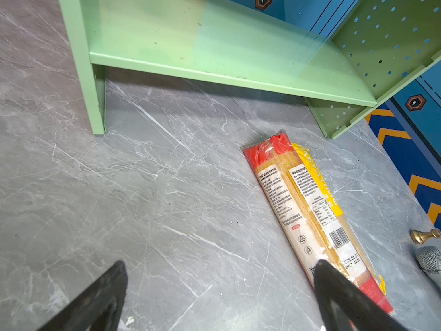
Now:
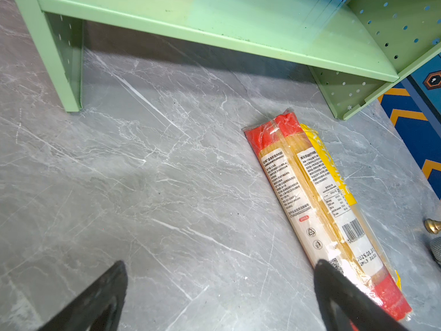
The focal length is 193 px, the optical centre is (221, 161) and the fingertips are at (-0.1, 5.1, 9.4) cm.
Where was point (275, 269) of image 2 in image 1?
[270, 272]
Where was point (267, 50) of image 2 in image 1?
[261, 85]
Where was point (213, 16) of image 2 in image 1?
[217, 60]
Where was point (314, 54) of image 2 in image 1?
[300, 86]
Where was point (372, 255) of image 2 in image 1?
[356, 260]
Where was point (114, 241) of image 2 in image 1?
[132, 244]
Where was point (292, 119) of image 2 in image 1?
[284, 139]
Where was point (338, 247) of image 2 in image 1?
[326, 252]
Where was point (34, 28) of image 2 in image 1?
[83, 75]
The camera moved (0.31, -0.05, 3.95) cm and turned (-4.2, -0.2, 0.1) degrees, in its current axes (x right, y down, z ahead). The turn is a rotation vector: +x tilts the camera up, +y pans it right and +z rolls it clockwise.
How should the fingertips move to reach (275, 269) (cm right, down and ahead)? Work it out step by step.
Match in image 1: (270, 272)
Lens distortion: small
With the camera's turn undone = (270, 272) rotated by (4.2, 0.2, -0.1) degrees = (269, 254)
Parallax in y = 254 - 269 = -15 px
Pixels from centre = 254 - 161 = 93 px
Depth = (focal length · move down - pixels from centre · move ahead) / parallax = (193 · (-0.05) - 93 · 3.95) / (-15) = (-9.65 - 367.35) / (-15) = -377 / (-15) = 25.1 cm
Right of the camera ≈ 7.0 cm
Down from the camera ≈ 13.2 cm
From the fingertips = (right, down, depth) - fingertips = (7.0, 13.2, 25.1) - (-0.1, 5.1, 9.4) = (7.1, 8.1, 15.7) cm
Is that point where the fingertips would close? no
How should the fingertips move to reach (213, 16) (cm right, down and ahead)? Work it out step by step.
Match in image 1: (217, 60)
Lens distortion: small
With the camera's turn undone = (217, 60) rotated by (4.2, 0.2, -0.1) degrees = (217, 41)
Parallax in y = 41 - 16 = 25 px
Pixels from centre = 41 - 161 = -120 px
Depth = (focal length · move down - pixels from centre · move ahead) / parallax = (193 · (-0.05) - (-120) · 3.95) / 25 = (-9.65 - (-474)) / 25 = 464.35 / 25 = 18.6 cm
Right of the camera ≈ -0.8 cm
Down from the camera ≈ -13.1 cm
From the fingertips = (right, down, depth) - fingertips = (-0.8, -13.1, 18.6) - (-0.1, 5.1, 9.4) = (-0.7, -18.2, 9.2) cm
Is that point where the fingertips would close? no
